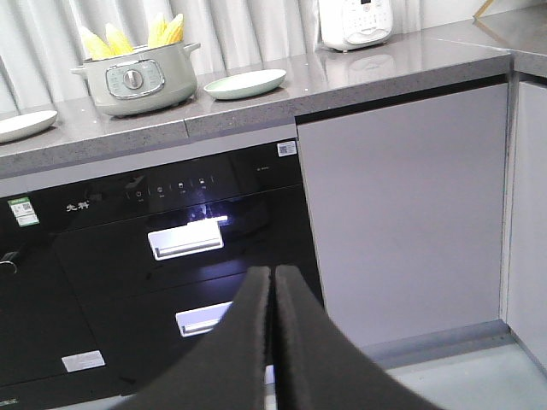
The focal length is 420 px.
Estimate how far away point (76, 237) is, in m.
0.983
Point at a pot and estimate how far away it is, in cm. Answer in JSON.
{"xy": [145, 80], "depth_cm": 93.1}
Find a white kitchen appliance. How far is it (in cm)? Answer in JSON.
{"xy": [352, 23], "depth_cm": 124.5}
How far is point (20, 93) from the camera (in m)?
1.457
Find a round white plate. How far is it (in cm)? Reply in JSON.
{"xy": [38, 121], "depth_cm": 99.9}
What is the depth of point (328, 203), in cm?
100.2
